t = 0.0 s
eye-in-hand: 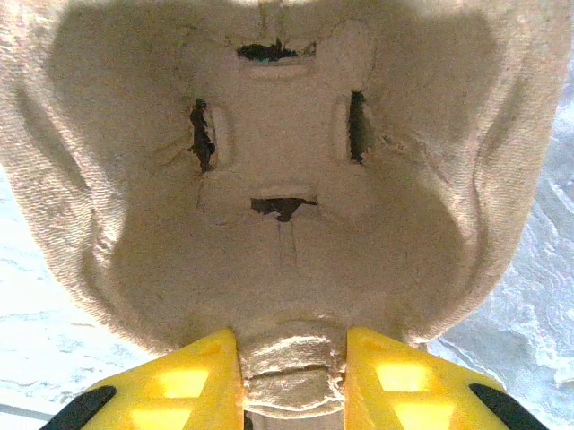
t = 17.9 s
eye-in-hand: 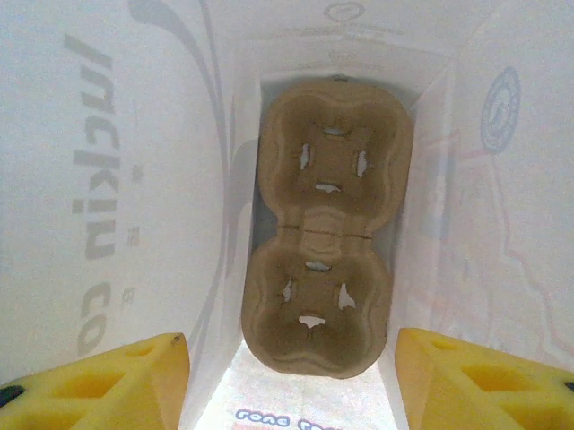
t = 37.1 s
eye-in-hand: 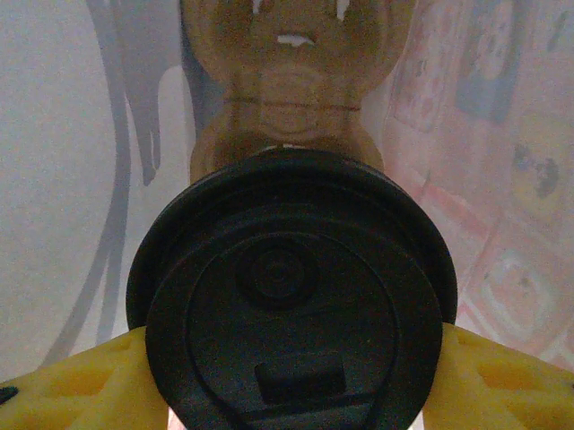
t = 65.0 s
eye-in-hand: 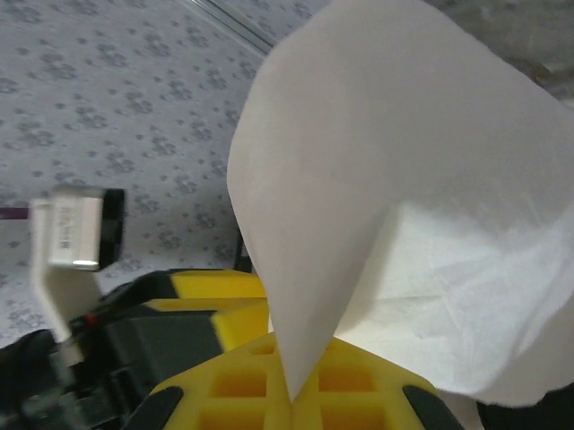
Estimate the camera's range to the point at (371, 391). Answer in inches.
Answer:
Around 2.6 inches.
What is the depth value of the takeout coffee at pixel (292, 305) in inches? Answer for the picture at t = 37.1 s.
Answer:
Roughly 3.0 inches from the viewpoint.
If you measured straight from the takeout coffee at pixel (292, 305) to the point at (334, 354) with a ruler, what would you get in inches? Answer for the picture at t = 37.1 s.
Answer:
They're about 0.6 inches apart.
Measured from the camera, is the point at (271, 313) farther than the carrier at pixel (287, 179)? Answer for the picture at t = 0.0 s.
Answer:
No
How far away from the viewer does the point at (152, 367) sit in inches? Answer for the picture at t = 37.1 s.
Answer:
2.8 inches from the camera.
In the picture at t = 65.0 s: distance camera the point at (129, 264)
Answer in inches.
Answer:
About 25.6 inches.
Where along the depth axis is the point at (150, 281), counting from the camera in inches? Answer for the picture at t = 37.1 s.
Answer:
About 3.2 inches from the camera.
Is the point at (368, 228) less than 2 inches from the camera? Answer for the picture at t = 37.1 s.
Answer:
No
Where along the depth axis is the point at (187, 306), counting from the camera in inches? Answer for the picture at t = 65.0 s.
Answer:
About 6.5 inches.
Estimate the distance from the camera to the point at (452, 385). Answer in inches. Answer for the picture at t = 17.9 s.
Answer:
The camera is 2.5 inches from the point at (452, 385).
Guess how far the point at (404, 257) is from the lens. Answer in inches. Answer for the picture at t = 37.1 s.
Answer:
The depth is 2.9 inches.
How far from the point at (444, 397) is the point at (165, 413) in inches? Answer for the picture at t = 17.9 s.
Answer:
Somewhere around 2.4 inches.
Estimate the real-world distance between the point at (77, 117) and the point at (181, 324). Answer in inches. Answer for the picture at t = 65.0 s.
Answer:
About 22.1 inches apart.
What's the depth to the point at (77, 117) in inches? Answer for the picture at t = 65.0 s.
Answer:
22.7 inches, roughly.
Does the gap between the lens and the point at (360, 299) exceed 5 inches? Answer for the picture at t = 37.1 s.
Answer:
No
